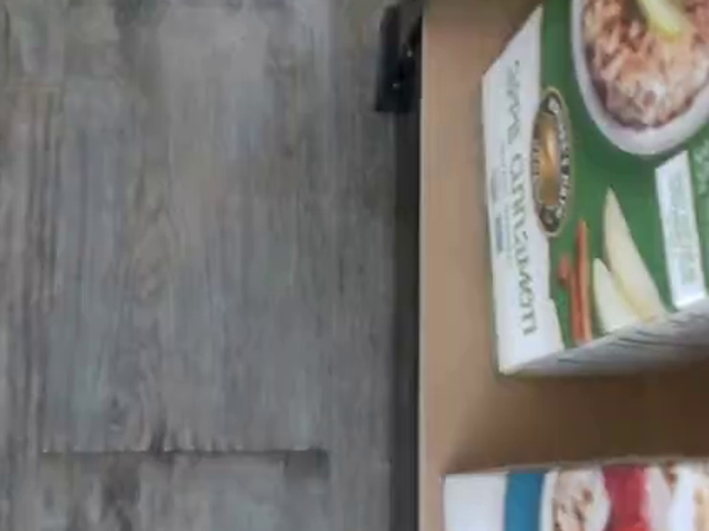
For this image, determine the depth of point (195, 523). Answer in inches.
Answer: 17.9 in
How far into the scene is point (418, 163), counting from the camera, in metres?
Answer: 0.440 m
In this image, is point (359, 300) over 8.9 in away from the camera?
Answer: Yes
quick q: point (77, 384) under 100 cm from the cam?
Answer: Yes
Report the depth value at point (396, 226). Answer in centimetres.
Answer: 50.0 cm
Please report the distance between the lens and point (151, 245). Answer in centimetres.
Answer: 48.2 cm
